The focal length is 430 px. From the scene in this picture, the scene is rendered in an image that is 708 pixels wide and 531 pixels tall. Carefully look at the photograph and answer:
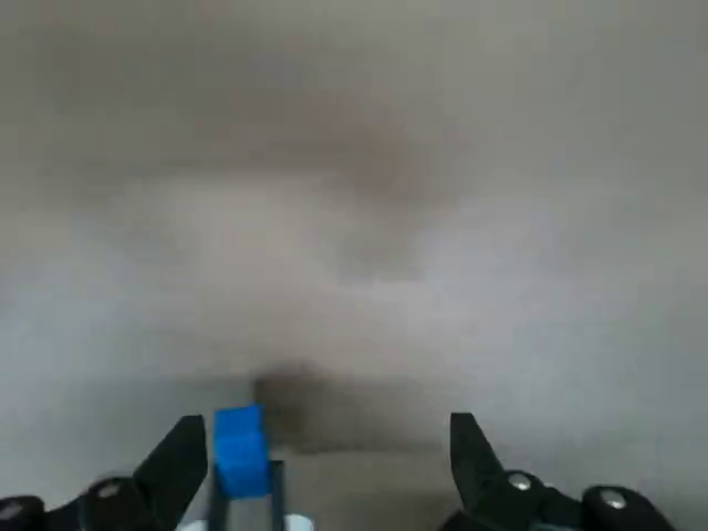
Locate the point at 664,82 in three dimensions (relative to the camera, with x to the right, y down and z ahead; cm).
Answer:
(11.8, -7.1, 16.3)

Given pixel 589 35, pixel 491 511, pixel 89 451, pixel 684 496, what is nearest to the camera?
pixel 491 511

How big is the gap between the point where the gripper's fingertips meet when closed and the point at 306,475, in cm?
9.8

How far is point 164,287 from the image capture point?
191 mm

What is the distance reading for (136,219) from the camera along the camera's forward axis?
18.0 centimetres

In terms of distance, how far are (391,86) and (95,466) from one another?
241 mm

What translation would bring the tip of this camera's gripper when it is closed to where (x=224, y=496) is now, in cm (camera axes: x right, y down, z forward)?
(-4.1, 3.2, 0.6)

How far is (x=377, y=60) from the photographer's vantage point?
15.9 centimetres

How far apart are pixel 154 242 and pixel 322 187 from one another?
0.077 meters

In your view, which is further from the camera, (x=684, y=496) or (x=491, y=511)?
(x=684, y=496)

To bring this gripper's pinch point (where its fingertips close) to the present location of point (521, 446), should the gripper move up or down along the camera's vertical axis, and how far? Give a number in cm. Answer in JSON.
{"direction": "down", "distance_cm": 4.2}

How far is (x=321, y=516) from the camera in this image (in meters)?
0.244

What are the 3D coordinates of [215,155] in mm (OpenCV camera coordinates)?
(-56, -45, 171)

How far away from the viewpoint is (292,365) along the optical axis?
207mm

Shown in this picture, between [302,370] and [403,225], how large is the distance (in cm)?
8.6

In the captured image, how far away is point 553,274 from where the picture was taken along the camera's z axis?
0.632 feet

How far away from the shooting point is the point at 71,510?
9.8 centimetres

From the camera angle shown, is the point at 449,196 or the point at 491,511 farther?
the point at 449,196

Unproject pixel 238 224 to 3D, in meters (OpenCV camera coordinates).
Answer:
(-0.050, -0.018, 0.182)

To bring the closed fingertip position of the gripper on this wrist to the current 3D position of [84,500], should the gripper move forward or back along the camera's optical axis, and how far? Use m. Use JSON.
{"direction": "back", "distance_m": 0.062}

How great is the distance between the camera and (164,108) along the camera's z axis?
0.163 m

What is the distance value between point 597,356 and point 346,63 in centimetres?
17.8

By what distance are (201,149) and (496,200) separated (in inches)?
4.81

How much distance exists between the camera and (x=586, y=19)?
15.5cm

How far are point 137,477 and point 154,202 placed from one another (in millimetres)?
111

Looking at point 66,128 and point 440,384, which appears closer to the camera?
point 66,128

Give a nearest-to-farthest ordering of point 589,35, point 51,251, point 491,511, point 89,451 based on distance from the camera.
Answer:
point 491,511 → point 589,35 → point 51,251 → point 89,451
